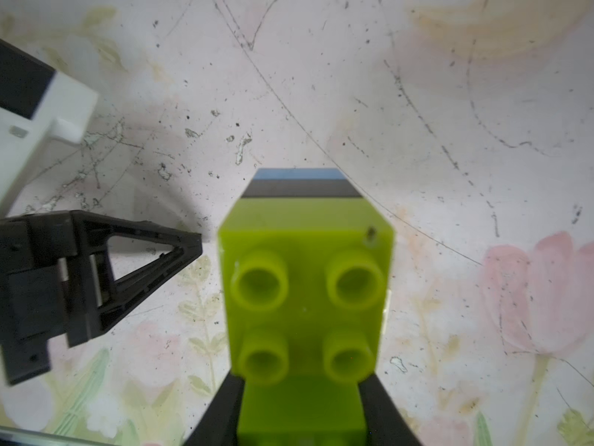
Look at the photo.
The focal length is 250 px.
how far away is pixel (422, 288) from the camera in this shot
0.209 m.
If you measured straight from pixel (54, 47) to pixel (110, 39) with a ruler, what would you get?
0.046 m.
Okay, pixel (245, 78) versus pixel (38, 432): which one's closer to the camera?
Pixel (245, 78).
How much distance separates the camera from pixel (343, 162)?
0.193 m.
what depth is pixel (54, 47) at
0.189 m.
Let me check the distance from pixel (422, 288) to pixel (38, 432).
0.405 m.
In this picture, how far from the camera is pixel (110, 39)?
0.186 m.
